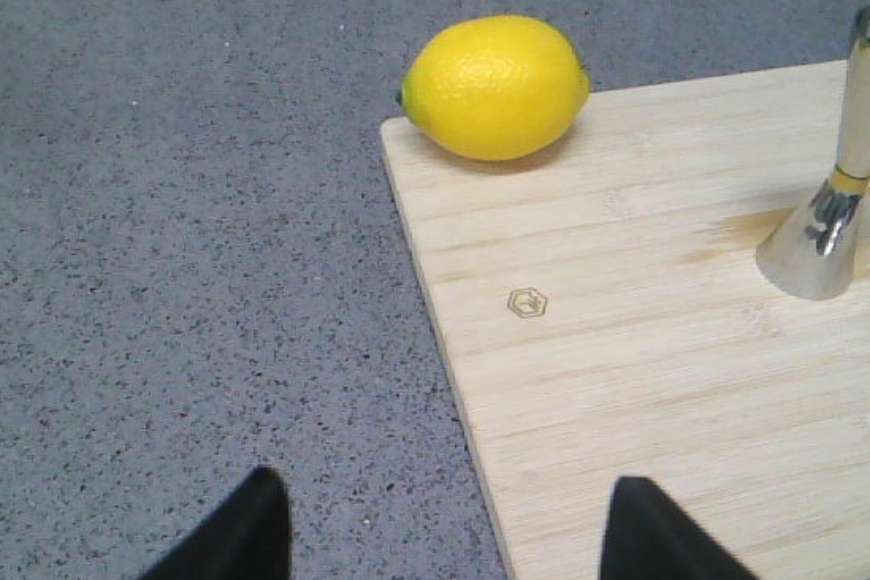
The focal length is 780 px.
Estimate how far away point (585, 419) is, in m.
0.299
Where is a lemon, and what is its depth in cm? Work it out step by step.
Position in the image: (495, 87)
Edges: (433, 40), (563, 133)
Size in the image = √((563 − 433)² + (133 − 40)²) = 160 px
Real size ≈ 7.4 cm
Depth = focal length × real size / size in the image = 780 × 7.4 / 160 = 36.1 cm
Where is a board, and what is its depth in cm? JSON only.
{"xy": [618, 341], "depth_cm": 32.3}
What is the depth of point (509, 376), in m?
0.310
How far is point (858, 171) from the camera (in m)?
0.306
